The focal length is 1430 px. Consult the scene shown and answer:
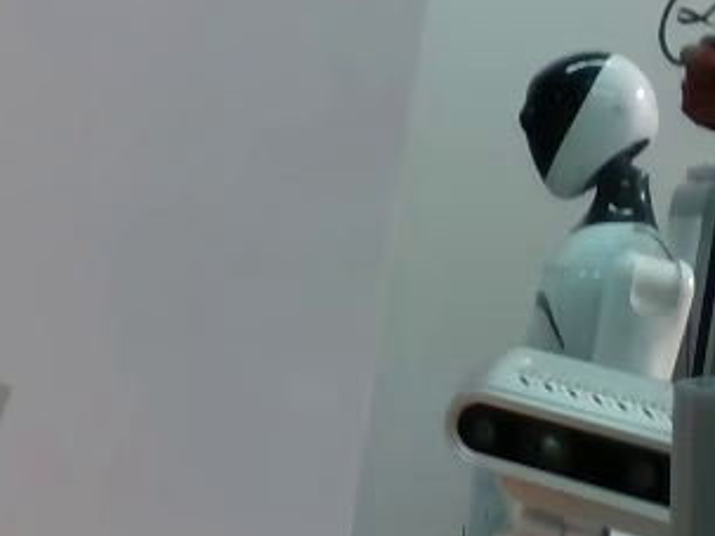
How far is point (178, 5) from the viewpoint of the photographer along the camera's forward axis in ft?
2.45

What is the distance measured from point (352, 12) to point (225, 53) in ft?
0.23

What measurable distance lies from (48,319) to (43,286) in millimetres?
17

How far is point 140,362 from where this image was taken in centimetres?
75.2

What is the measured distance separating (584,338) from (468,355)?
596mm

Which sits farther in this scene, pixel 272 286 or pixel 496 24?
pixel 496 24

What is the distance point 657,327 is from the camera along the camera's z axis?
1874 millimetres

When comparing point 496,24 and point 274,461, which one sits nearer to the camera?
point 274,461

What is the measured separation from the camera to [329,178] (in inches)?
29.81

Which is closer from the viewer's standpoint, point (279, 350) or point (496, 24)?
point (279, 350)

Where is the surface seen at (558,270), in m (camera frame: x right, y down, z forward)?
(0.294, 0.003, 2.102)

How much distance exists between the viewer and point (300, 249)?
0.76 m

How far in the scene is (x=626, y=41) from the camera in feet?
8.50

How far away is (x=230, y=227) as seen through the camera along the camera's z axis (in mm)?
754

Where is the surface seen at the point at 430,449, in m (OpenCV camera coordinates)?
(0.132, 0.329, 2.598)

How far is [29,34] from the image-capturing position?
2.434 feet

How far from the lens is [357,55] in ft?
2.48

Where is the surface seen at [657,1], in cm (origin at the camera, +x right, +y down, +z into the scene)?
(54.0, -48.2, 259.1)

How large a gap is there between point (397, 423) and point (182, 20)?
1901mm

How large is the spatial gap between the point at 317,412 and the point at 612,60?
147.4 cm

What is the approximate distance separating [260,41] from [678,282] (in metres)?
1.25
